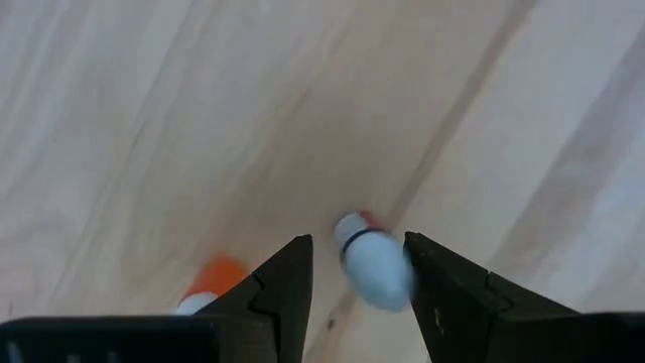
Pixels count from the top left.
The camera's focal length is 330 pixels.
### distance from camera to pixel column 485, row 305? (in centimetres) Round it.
6 centimetres

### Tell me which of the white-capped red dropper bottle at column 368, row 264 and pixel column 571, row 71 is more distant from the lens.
pixel column 571, row 71

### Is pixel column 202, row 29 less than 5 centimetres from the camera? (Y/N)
N

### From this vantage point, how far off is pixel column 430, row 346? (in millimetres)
85 millimetres

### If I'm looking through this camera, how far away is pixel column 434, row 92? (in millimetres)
120 millimetres

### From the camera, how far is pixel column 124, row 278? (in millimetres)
120 millimetres

